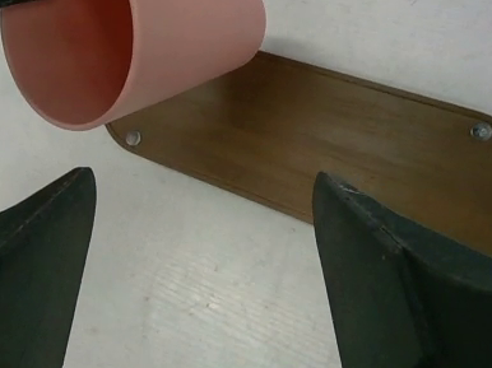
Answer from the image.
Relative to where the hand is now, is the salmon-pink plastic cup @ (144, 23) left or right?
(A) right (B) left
B
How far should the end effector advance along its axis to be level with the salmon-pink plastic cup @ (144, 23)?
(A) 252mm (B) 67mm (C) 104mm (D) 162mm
B
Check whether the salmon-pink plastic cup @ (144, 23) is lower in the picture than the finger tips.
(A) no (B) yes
A
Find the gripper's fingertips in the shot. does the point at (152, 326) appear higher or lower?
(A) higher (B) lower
B
